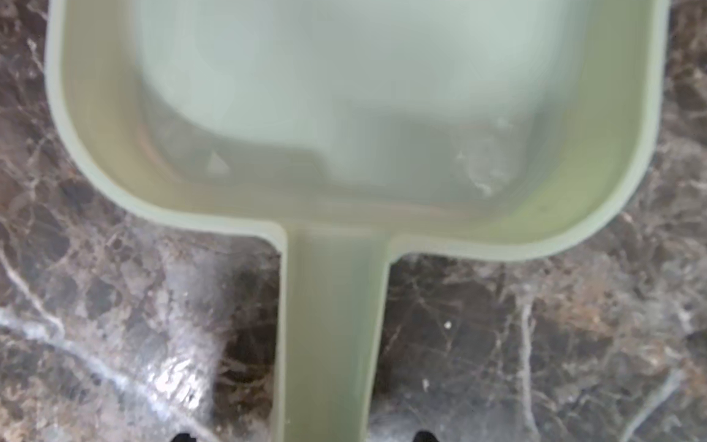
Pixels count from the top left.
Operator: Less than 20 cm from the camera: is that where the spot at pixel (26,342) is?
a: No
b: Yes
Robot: b
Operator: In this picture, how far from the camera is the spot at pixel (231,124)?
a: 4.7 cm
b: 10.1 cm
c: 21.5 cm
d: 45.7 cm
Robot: b
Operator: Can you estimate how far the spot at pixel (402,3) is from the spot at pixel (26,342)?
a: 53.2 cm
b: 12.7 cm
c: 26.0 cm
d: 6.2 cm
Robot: b
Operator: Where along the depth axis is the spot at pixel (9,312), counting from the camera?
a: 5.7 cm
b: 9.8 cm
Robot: b
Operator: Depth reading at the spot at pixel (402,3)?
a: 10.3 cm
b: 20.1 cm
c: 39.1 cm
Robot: a
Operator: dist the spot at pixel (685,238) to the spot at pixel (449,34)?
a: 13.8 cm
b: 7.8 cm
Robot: b
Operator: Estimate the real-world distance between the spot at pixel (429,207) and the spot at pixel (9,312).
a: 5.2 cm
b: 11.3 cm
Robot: b
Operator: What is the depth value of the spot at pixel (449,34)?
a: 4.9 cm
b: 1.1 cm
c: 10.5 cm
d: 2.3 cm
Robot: c
